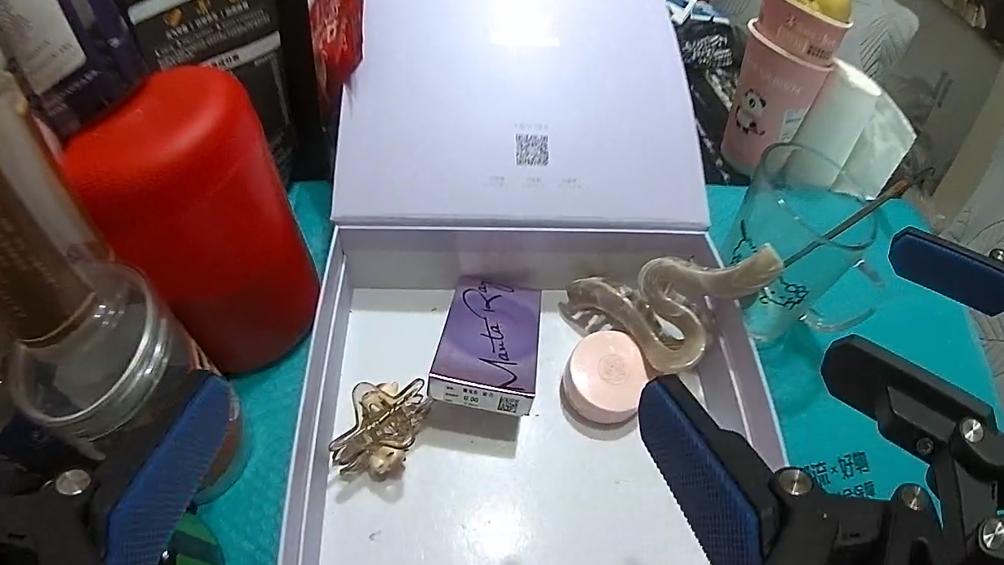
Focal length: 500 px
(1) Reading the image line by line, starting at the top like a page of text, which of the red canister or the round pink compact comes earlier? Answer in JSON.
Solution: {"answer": "the red canister"}
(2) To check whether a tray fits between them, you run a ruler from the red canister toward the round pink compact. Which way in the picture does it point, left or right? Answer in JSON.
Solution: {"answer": "right"}
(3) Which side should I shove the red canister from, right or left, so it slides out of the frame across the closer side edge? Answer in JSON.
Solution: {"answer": "right"}
